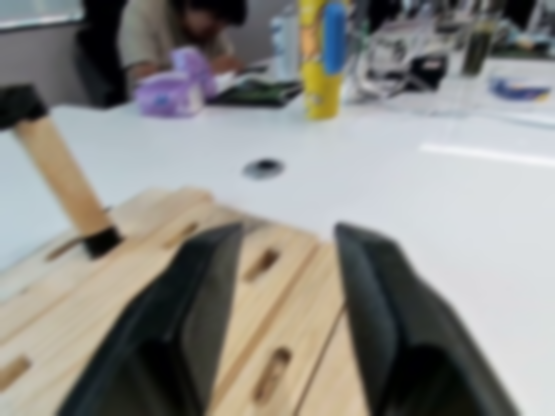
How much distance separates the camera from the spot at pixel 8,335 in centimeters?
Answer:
16.3
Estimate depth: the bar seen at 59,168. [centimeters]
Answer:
18.5
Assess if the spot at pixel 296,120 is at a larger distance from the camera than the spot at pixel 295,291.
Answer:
Yep.
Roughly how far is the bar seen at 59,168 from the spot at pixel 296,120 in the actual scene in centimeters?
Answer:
43.3
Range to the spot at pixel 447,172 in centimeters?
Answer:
33.1
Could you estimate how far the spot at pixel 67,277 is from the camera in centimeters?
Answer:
20.0
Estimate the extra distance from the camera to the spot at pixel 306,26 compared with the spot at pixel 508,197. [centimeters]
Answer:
17.2
